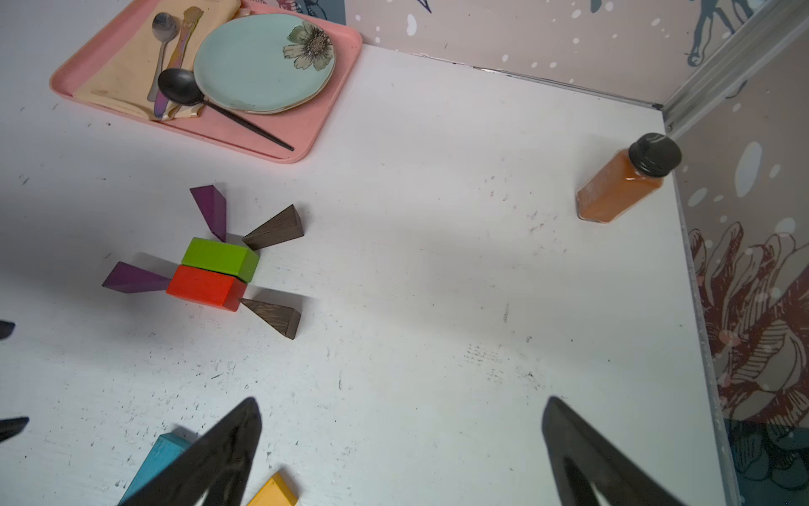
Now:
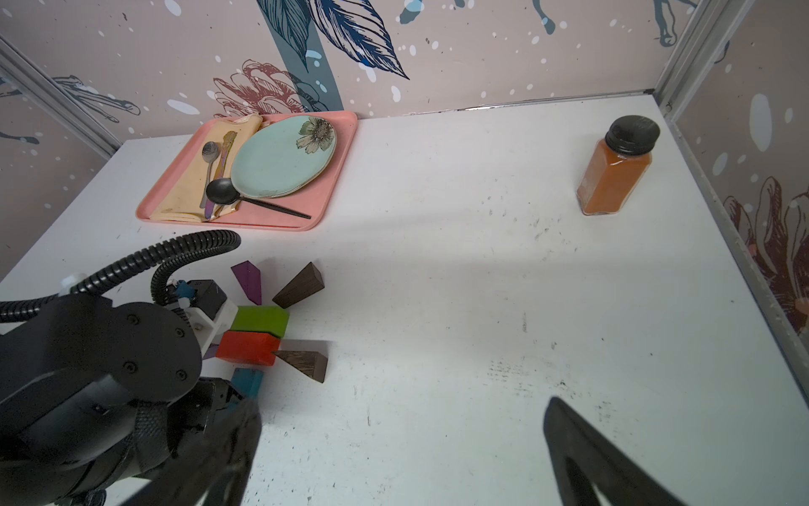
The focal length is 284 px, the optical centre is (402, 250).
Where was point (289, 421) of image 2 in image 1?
[252, 373]
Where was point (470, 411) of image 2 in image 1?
[443, 389]
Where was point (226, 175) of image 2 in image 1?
[187, 66]
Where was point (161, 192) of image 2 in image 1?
[90, 63]
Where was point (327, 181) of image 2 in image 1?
[317, 110]
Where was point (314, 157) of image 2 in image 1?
[305, 75]
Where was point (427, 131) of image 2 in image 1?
[439, 82]
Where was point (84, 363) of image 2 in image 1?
moved
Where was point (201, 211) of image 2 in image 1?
[149, 106]
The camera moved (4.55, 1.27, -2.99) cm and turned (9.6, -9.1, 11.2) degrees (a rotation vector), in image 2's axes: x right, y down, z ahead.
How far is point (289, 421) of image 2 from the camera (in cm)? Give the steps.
In image 1: (252, 373)
Lens distortion: small, but non-square pixels can throw off triangulation
Estimated depth ≈ 30.7 cm
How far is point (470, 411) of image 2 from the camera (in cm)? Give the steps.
In image 1: (443, 389)
Lens distortion: small, but non-square pixels can throw off triangulation
Estimated depth ≈ 28.1 cm
